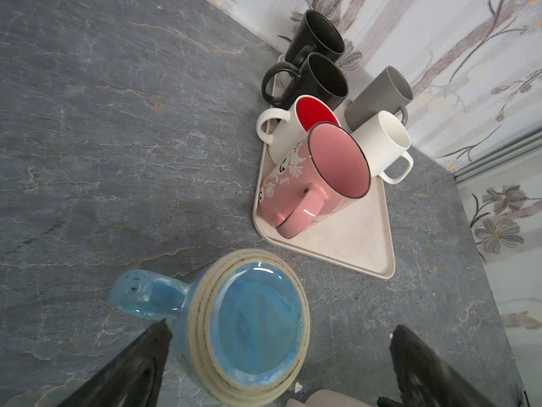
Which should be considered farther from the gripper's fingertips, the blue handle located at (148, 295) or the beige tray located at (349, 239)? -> beige tray
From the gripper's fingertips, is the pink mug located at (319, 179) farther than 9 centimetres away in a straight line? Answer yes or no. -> Yes
